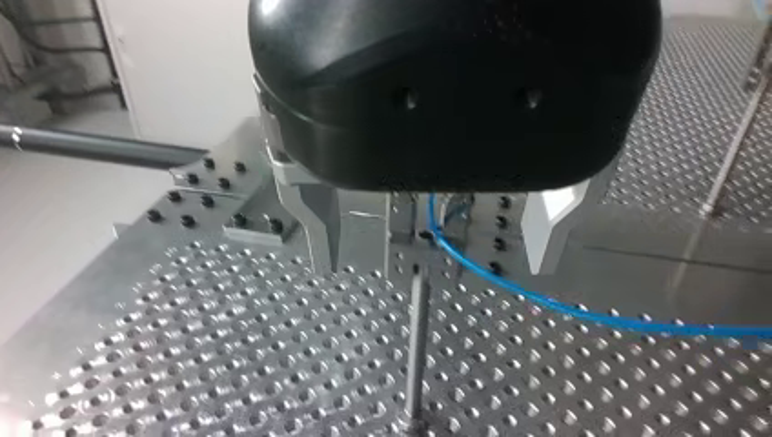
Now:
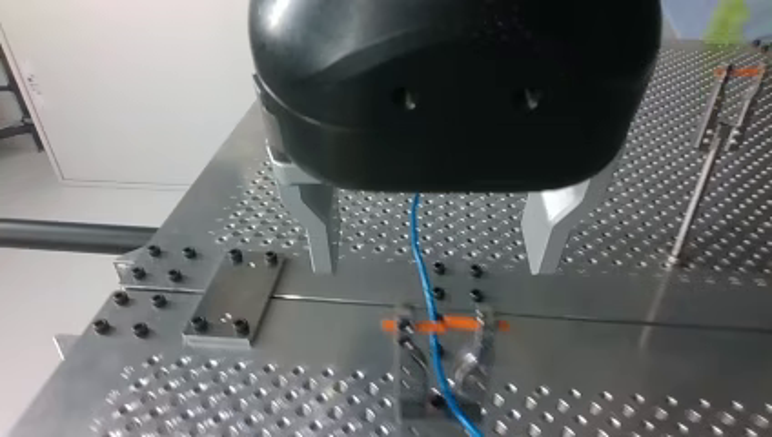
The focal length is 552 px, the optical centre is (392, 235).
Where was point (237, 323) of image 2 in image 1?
[273, 221]
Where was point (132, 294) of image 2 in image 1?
[183, 193]
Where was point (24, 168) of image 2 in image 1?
[108, 122]
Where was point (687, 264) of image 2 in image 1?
[721, 214]
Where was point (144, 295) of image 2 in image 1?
[194, 196]
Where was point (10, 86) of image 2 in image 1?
[103, 48]
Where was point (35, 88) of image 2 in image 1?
[124, 49]
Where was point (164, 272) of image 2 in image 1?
[215, 179]
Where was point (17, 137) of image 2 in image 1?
[105, 98]
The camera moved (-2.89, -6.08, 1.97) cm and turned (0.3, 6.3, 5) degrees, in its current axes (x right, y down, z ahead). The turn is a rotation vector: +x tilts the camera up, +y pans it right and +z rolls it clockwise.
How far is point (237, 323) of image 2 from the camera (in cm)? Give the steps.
In image 1: (273, 221)
Lens distortion: small
Without the rotation = (273, 221) rotated by (-0.3, -6.3, -5) degrees = (207, 237)
Parallax in y = 237 - 323 = -86 px
Pixels from centre = 237 - 235 = 2 px
Depth = (focal length × move down - pixels from centre × move ahead) / parallax = (552 × (-6.08) - 2 × 1.97) / (-86) = (-3356.16 - 3.94) / (-86) = -3360.1 / (-86) = 39.1 cm
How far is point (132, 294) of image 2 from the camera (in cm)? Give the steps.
In image 1: (183, 193)
Lens distortion: small
Without the rotation = (183, 193) rotated by (-0.3, -6.3, -5) degrees = (107, 216)
Parallax in y = 216 - 294 = -78 px
Pixels from centre = 216 - 235 = -19 px
Depth = (focal length × move down - pixels from centre × move ahead) / parallax = (552 × (-6.08) - (-19) × 1.97) / (-78) = (-3356.16 - (-37.43)) / (-78) = -3318.73 / (-78) = 42.5 cm
